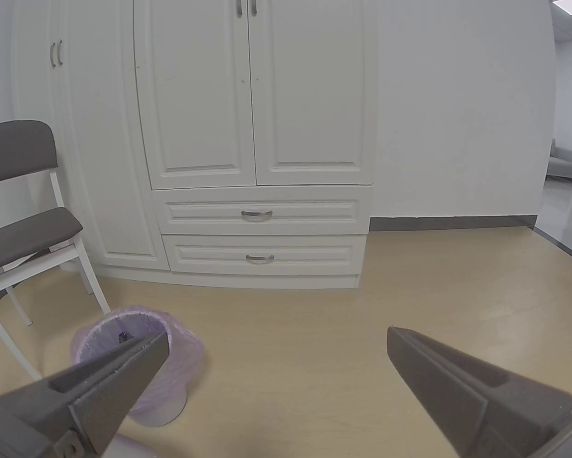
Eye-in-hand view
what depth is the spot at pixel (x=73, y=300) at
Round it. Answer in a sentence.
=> The camera is separated from the spot at pixel (x=73, y=300) by 0.83 m.
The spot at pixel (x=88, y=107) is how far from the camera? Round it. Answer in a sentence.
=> The spot at pixel (x=88, y=107) has a depth from the camera of 0.66 m.
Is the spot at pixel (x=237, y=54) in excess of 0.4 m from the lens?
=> yes
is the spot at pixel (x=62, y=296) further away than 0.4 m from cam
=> yes
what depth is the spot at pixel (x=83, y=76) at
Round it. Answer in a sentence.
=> The range from the camera to the spot at pixel (x=83, y=76) is 0.60 m.
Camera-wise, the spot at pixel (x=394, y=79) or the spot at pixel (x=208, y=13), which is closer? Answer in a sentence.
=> Measured from the camera, the closer of the spot at pixel (x=394, y=79) and the spot at pixel (x=208, y=13) is the spot at pixel (x=208, y=13).
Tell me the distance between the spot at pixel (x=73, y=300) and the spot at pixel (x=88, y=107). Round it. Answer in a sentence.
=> The actual distance between the spot at pixel (x=73, y=300) and the spot at pixel (x=88, y=107) is close to 0.84 m.
